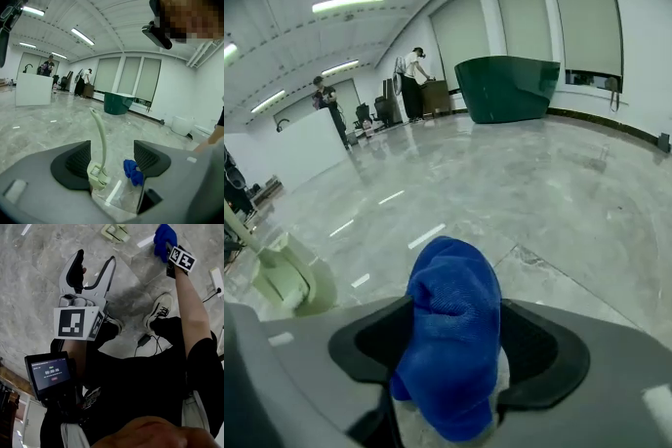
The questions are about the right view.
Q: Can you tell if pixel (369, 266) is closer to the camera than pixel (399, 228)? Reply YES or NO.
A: YES.
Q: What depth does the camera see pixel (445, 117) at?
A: 2408 mm.
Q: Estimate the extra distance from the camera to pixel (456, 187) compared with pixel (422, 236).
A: 103 mm.
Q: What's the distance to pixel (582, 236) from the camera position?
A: 188 mm.
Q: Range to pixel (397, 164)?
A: 628 mm.
